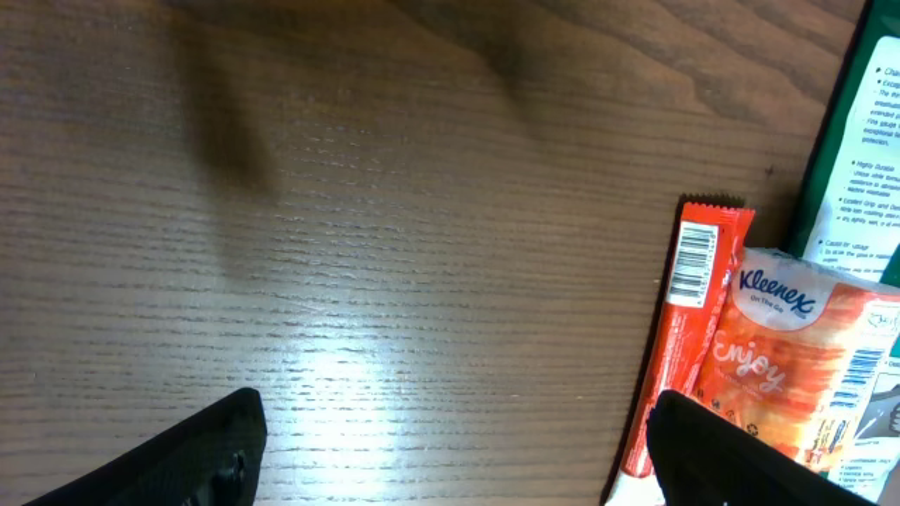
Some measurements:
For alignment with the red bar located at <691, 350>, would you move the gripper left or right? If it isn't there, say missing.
Right, as far as I can tell.

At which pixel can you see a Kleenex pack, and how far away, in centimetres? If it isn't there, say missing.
<788, 350>, 16.3 centimetres

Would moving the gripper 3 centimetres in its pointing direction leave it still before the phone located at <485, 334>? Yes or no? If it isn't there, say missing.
missing

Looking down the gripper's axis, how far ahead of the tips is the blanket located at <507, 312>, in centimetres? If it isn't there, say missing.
missing

